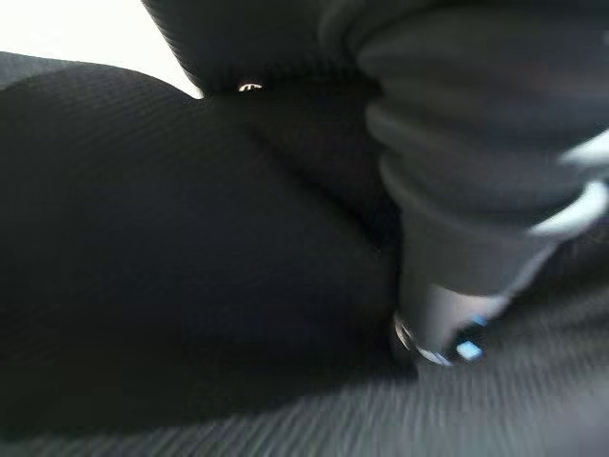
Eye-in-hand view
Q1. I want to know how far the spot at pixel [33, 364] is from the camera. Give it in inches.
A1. I'd estimate 3.3 inches.

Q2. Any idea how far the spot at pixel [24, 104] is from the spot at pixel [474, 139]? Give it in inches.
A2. It comes to 4.8 inches.

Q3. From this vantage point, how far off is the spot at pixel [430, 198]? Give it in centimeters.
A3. Maybe 6.5 centimeters.

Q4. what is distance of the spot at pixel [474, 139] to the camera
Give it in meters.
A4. Somewhere near 0.051 meters.

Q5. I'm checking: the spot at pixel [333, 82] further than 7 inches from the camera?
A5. no

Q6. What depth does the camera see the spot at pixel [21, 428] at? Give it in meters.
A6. The depth is 0.069 meters.

